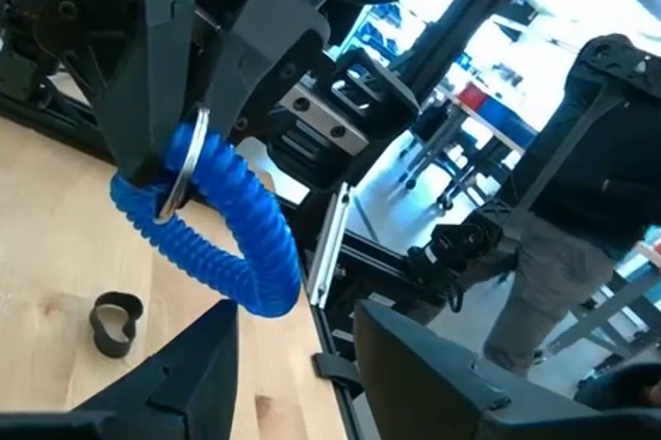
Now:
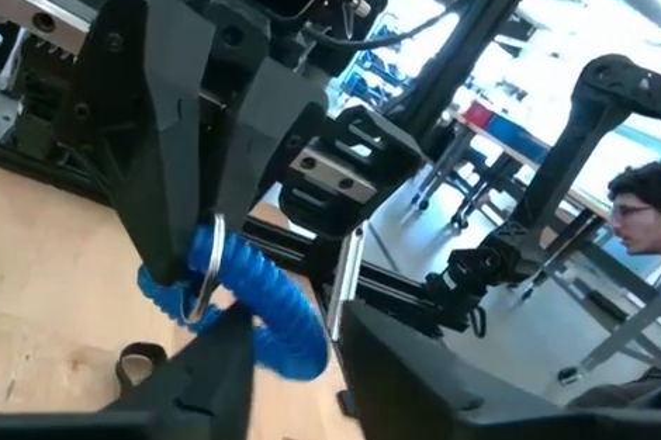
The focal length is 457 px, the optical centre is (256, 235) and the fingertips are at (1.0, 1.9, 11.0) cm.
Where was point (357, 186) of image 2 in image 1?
[350, 135]
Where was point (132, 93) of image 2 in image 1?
out of view
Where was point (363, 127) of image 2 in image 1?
[362, 73]
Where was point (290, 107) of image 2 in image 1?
[288, 30]
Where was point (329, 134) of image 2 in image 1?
[326, 77]
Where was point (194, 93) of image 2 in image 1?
[190, 3]
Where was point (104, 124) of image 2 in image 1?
[91, 29]
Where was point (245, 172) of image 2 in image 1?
[234, 85]
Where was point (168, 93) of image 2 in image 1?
out of view
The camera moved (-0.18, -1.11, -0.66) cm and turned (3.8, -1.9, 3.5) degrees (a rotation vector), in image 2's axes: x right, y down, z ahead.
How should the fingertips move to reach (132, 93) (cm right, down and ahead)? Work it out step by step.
Match in image 1: out of view, so can't triangulate
Estimated depth ~ 13.4 cm
Right of the camera = (x - centre x) * depth / focal length = (132 - 256) * 13.4 / 457 = -3.6 cm
Down from the camera = (y - centre y) * depth / focal length = (93 - 235) * 13.4 / 457 = -4.2 cm
From the fingertips = (right, down, depth) - fingertips = (-3.6, -4.2, 13.4) - (1.0, 1.9, 11.0) = (-4.6, -6.1, 2.4) cm
Would the fingertips close on that exact spot? no
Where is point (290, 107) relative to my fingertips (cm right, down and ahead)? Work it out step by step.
Match in image 1: (288, 30)
Lens distortion: small
Without the rotation = (288, 30) rotated by (-3.8, 1.9, -3.5) degrees = (291, 63)
Disparity in y = 63 - 107 = -44 px
Pixels from centre = 63 - 235 = -172 px
Depth = (focal length * move down - pixels from centre * move ahead) / disparity = (457 * (-1.11) - (-172) * (-0.66)) / (-44) = (-507.27 - 113.52) / (-44) = -620.79 / (-44) = 14.1 cm
Right of the camera = (x - centre x) * depth / focal length = (290 - 256) * 14.1 / 457 = 1.0 cm
Down from the camera = (y - centre y) * depth / focal length = (107 - 235) * 14.1 / 457 = -3.9 cm
From the fingertips = (right, down, depth) - fingertips = (1.0, -3.9, 14.1) - (1.0, 1.9, 11.0) = (0.0, -5.8, 3.1) cm
Would the fingertips close on that exact spot? no
